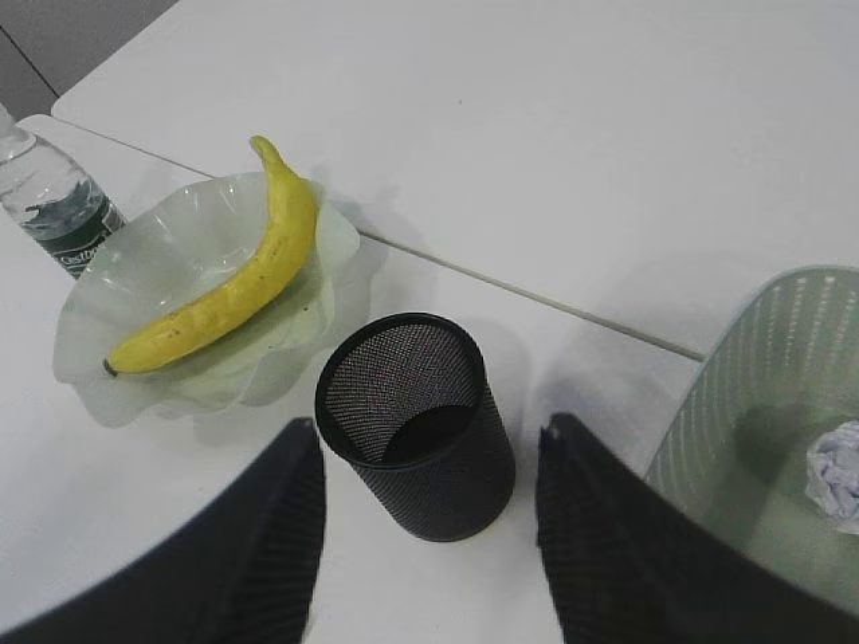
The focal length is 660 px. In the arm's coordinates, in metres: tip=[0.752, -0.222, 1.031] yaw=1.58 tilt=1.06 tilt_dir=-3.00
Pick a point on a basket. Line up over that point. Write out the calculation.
Basket: pixel (752, 403)
Where the gripper would land: (541, 642)
Error right in the picture ≈ 0.125 m
Error up in the picture ≈ 0.107 m
Picture right, in the arm's axes = (cos(yaw), sin(yaw)) = (cos(1.58), sin(1.58)) = (-0.009, 1.000)
Picture up, in the arm's axes = (-sin(yaw), cos(yaw)) = (-1.000, -0.009)
Move = error right × picture right + error up × picture up = 0.125 × (-0.009, 1.000) + 0.107 × (-1.000, -0.009) = (-0.108, 0.124) m
Goal = tip + move = (0.752, -0.222) + (-0.108, 0.124) = (0.644, -0.098) m
Distance to move = √((-0.108)² + 0.124²) = 0.164 m
Lined up before the move (within 0.02 m)? 0.164 ≥ 0.02, so no
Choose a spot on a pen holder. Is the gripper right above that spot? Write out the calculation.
Pen holder: pixel (419, 443)
Where the gripper would land: (541, 642)
Error right in the picture ≈ -0.060 m
Error up in the picture ≈ 0.110 m
Picture right, in the arm's axes = (cos(yaw), sin(yaw)) = (cos(1.58), sin(1.58)) = (-0.009, 1.000)
Picture up, in the arm's axes = (-sin(yaw), cos(yaw)) = (-1.000, -0.009)
Move = error right × picture right + error up × picture up = -0.060 × (-0.009, 1.000) + 0.110 × (-1.000, -0.009) = (-0.109, -0.061) m
Goal = tip + move = (0.752, -0.222) + (-0.109, -0.061) = (0.643, -0.283) m
Distance to move = √((-0.109)² + (-0.061)²) = 0.125 m
Lined up (within 0.02 m)? 0.125 ≥ 0.02, so no
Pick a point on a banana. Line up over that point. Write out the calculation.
Banana: pixel (228, 289)
Where the gripper would land: (541, 642)
Error right in the picture ≈ -0.194 m
Error up in the picture ≈ 0.231 m
Picture right, in the arm's axes = (cos(yaw), sin(yaw)) = (cos(1.58), sin(1.58)) = (-0.009, 1.000)
Picture up, in the arm's axes = (-sin(yaw), cos(yaw)) = (-1.000, -0.009)
Move = error right × picture right + error up × picture up = -0.194 × (-0.009, 1.000) + 0.231 × (-1.000, -0.009) = (-0.229, -0.196) m
Goal = tip + move = (0.752, -0.222) + (-0.229, -0.196) = (0.523, -0.418) m
Distance to move = √((-0.229)² + (-0.196)²) = 0.301 m
Lined up before the move (within 0.02 m)? 0.301 ≥ 0.02, so no
